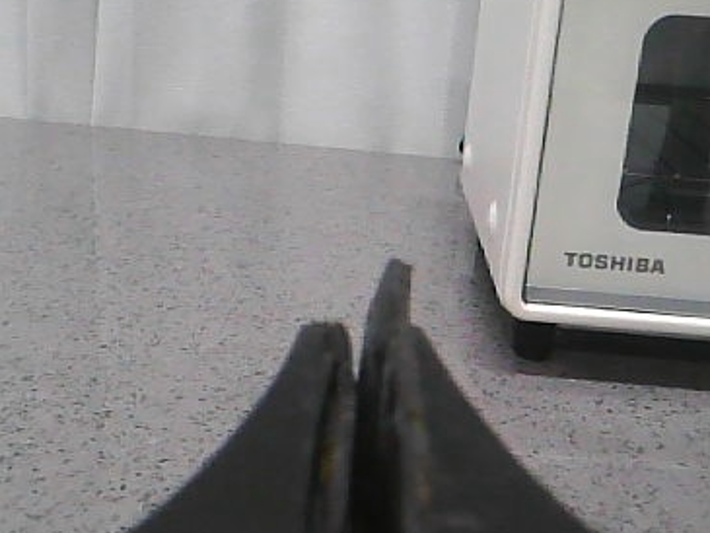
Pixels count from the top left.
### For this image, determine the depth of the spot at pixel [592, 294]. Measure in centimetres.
39 centimetres

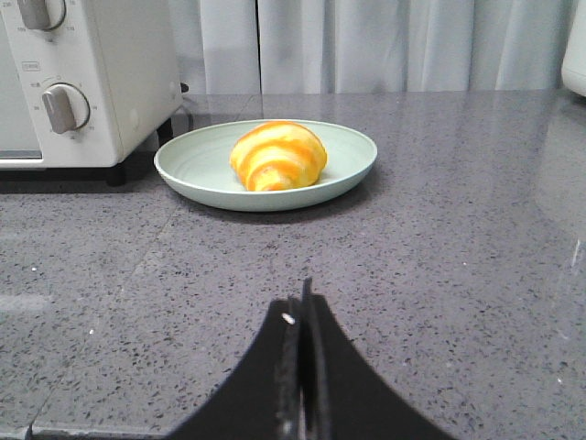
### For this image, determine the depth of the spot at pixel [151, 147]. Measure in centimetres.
50 centimetres

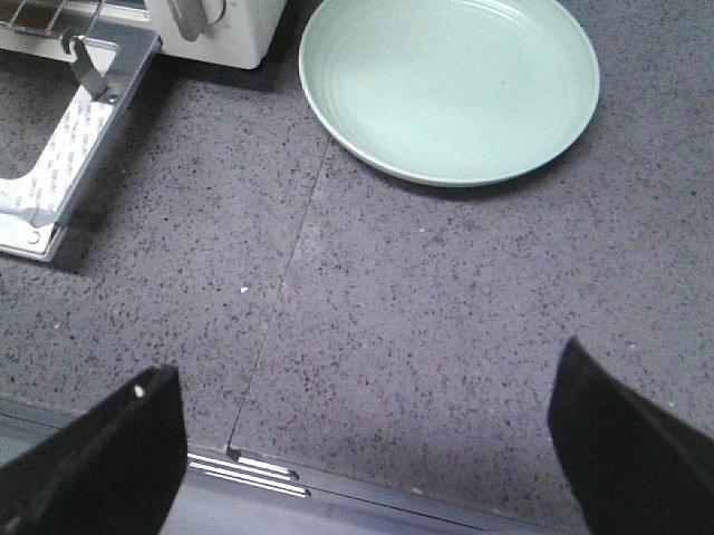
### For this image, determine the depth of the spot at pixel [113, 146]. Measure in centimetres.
36 centimetres

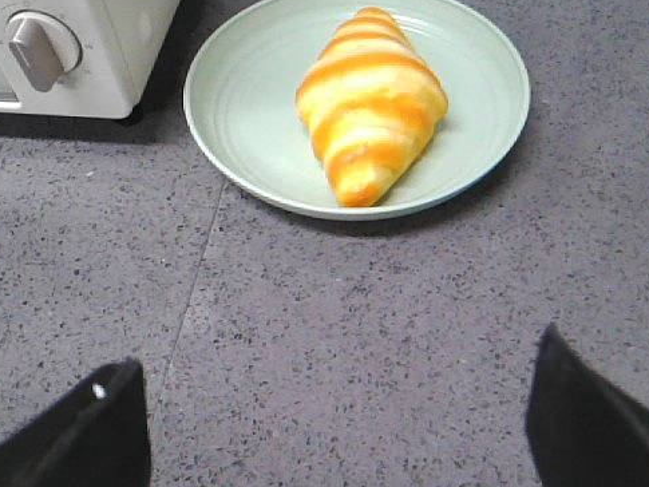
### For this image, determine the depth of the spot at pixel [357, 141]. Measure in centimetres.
34 centimetres

